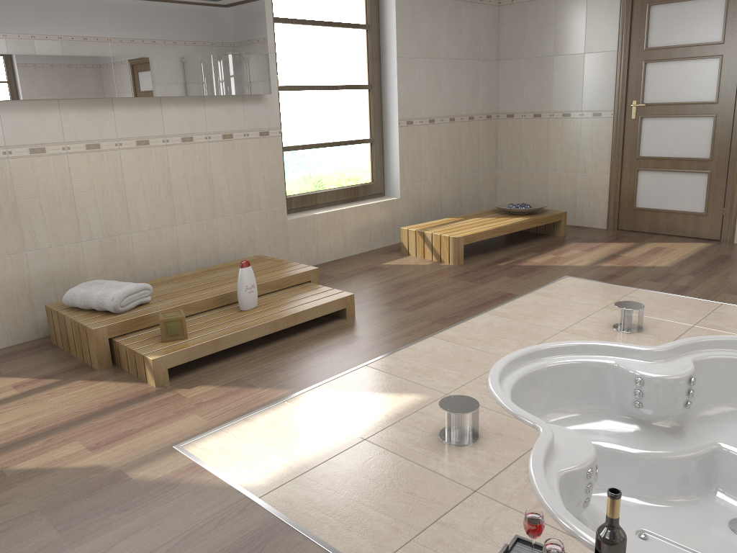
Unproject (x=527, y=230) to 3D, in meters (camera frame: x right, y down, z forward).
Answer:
(1.48, -0.43, 5.97)

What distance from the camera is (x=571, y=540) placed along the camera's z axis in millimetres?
1809

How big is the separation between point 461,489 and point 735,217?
13.9 ft

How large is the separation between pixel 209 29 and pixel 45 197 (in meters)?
1.43

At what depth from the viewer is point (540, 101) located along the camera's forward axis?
613 cm

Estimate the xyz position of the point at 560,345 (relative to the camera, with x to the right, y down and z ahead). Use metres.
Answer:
(0.96, 0.35, 3.19)

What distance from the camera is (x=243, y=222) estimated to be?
4.49 metres

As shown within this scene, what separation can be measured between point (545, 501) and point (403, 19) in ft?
14.4

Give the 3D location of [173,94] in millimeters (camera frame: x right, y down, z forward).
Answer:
(-1182, -1103, 3875)

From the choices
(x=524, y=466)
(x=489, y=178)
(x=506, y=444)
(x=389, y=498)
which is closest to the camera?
(x=389, y=498)

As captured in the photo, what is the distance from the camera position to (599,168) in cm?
586

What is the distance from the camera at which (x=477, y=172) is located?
6394mm

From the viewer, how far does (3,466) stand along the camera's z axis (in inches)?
90.7

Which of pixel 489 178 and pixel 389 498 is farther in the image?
pixel 489 178

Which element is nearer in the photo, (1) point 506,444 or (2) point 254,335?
(1) point 506,444

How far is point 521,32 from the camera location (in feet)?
20.1

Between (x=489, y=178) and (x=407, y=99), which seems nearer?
(x=407, y=99)

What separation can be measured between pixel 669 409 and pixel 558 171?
358cm

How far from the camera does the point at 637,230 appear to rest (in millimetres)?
5755

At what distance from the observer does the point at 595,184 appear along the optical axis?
5.92 metres

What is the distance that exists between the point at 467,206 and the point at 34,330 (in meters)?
4.11

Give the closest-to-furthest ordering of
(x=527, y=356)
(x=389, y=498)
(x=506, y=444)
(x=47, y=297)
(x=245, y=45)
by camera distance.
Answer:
1. (x=389, y=498)
2. (x=506, y=444)
3. (x=527, y=356)
4. (x=47, y=297)
5. (x=245, y=45)

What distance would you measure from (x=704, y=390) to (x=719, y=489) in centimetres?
47
